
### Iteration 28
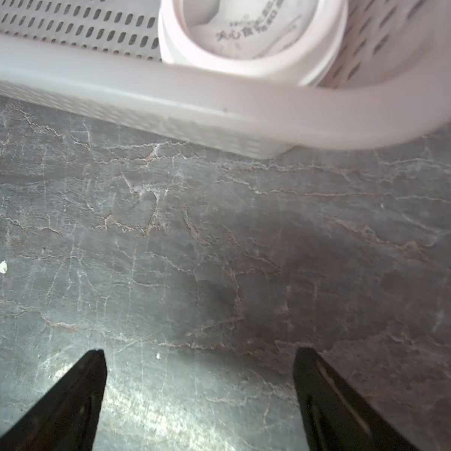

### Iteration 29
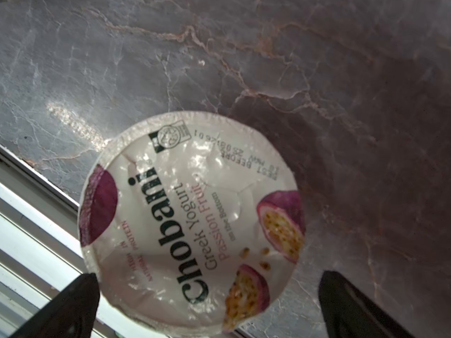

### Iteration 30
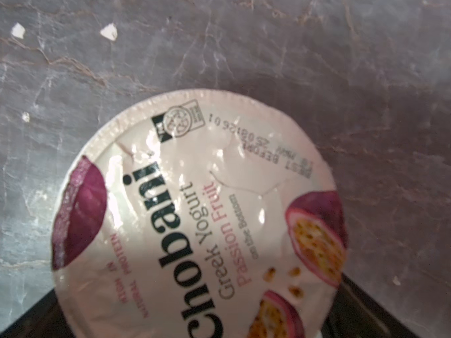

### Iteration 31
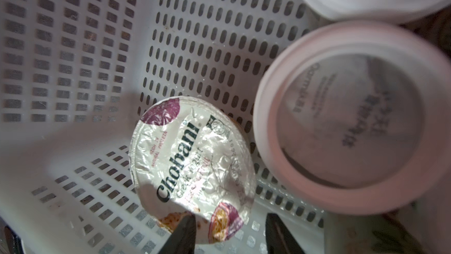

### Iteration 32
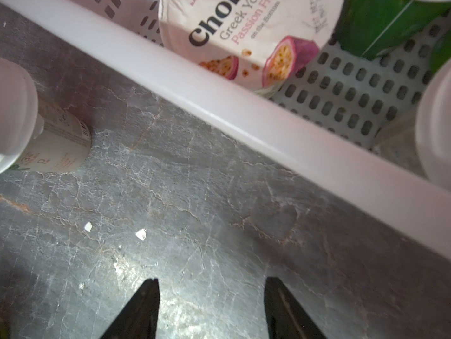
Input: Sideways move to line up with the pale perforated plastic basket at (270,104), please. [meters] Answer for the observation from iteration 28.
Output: right 0.017 metres
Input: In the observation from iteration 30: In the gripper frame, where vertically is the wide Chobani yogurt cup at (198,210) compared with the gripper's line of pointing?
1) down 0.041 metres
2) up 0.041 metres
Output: 2
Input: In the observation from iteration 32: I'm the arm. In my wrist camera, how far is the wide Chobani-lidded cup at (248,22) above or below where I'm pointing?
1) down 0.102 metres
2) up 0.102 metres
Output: 2
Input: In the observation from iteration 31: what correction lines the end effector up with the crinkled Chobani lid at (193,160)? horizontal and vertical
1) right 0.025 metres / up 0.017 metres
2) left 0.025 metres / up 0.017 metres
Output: 2
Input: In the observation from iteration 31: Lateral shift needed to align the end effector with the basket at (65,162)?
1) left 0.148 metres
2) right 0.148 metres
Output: 1
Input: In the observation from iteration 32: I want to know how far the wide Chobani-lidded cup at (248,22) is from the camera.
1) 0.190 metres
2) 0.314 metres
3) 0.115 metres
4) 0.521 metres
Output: 3
